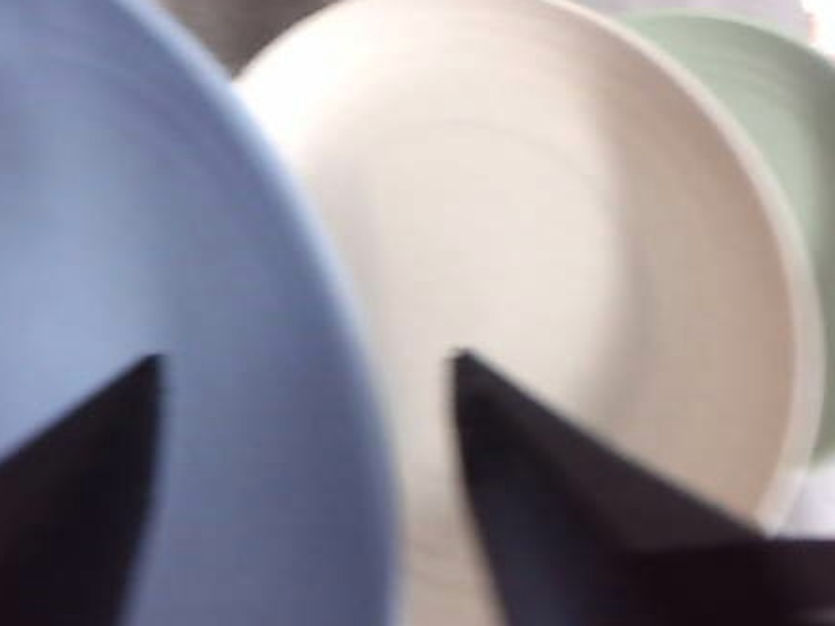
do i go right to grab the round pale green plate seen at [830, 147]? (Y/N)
Y

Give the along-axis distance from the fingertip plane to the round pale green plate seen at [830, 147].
21.2 centimeters

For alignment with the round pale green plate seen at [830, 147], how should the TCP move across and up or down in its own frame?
right by 19.8 centimeters, down by 2.3 centimeters

